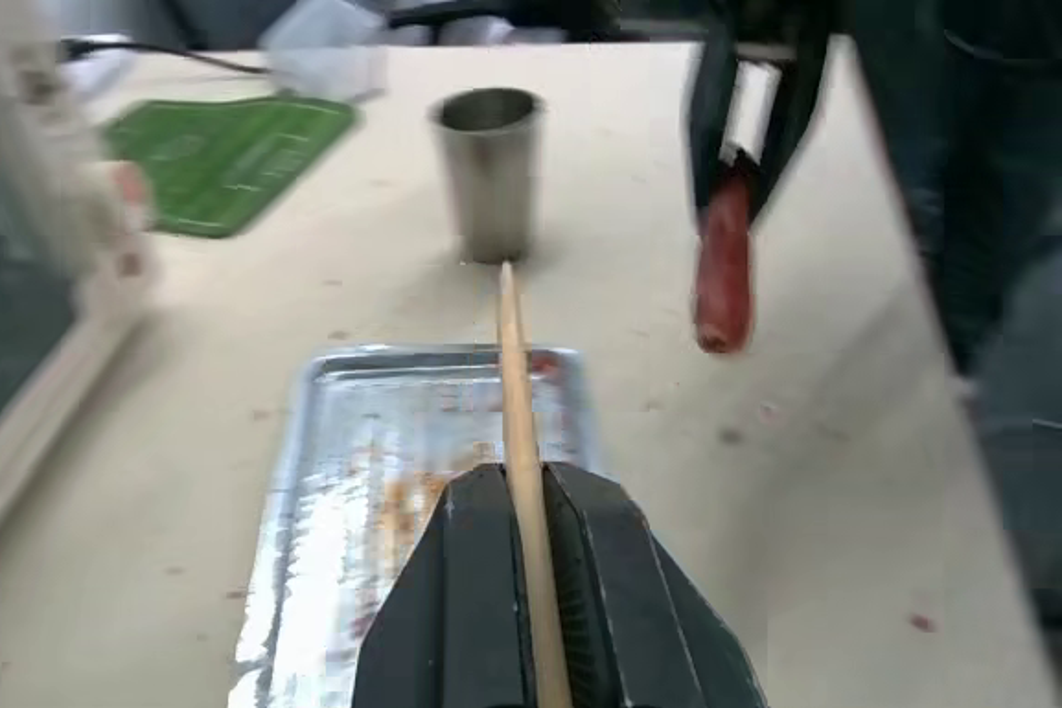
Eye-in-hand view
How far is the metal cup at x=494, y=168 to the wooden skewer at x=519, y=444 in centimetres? 32.8
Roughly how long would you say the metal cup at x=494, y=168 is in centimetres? 9.8
